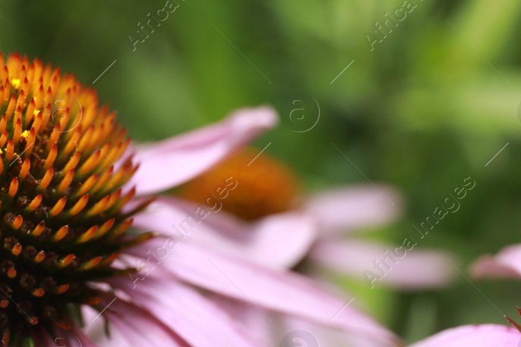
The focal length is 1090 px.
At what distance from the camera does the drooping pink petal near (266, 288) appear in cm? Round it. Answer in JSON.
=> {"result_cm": 12}
